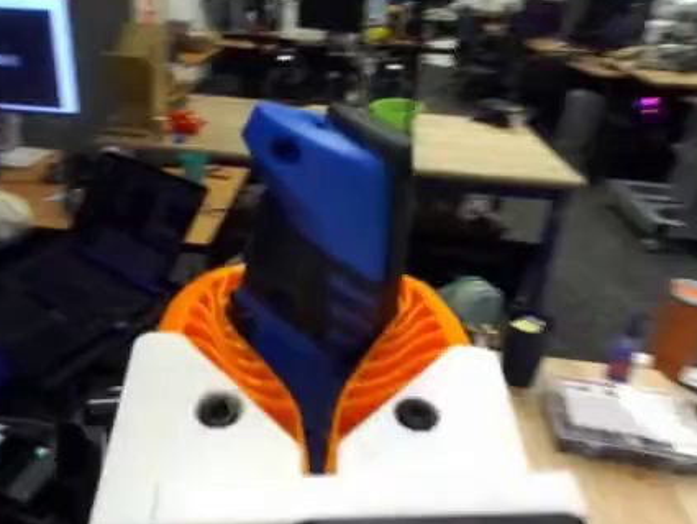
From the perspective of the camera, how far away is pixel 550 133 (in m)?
5.639

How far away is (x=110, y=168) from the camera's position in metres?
1.176

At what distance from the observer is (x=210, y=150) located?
2.264 meters

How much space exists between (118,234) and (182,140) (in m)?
1.316

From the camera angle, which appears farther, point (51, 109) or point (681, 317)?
point (51, 109)

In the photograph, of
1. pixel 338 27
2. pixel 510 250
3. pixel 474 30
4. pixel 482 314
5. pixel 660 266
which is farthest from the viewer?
pixel 474 30

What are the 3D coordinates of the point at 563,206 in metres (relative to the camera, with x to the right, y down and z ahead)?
(0.808, -0.213, 2.352)

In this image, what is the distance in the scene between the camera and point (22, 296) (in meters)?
1.042

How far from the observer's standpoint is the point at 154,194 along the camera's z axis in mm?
1105

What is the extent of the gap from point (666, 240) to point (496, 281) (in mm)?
1916

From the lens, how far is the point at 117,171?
3.819 feet

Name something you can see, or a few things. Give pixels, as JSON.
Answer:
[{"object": "blue screwdriver", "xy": [327, 247]}]

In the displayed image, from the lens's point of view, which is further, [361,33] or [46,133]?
[361,33]

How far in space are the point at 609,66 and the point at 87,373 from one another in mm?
5371

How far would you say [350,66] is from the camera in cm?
551.6

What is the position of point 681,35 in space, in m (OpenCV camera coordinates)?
(2.294, -1.573, 4.342)

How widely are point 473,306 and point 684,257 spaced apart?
9.708 feet

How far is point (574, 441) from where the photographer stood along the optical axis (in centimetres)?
80.8
